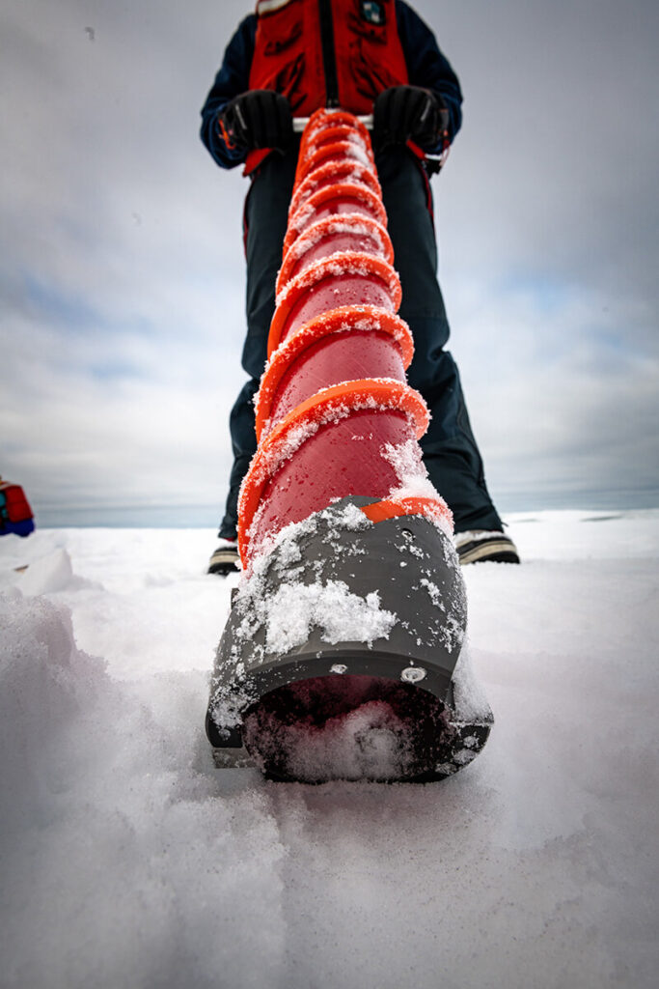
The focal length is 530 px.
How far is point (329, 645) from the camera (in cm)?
38.3
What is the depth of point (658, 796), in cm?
43.9
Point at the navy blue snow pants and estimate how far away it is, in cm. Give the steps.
Location: (415, 310)
Endpoints: (290, 153), (456, 529)
Span in the image = sqrt((456 - 290)**2 + (529 - 153)**2) = 411 px
Physical span ~ 91.9 cm
Distance = focal length * physical span / span in the image = 530 * 91.9 / 411 = 118.5 cm
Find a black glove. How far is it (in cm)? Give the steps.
Location: (409, 117)
Endpoints: (373, 116), (448, 118)
Span in the image = sqrt((448 - 373)**2 + (118 - 116)**2) = 75 px
Physical span ~ 15.3 cm
Distance = focal length * physical span / span in the image = 530 * 15.3 / 75 = 108.1 cm
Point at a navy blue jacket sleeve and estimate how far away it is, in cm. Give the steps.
Location: (227, 91)
Endpoints: (214, 158), (250, 14)
Span in the image = sqrt((250 - 214)**2 + (158 - 14)**2) = 148 px
Physical span ~ 38.3 cm
Distance = focal length * physical span / span in the image = 530 * 38.3 / 148 = 137.2 cm
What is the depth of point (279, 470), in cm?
51.3
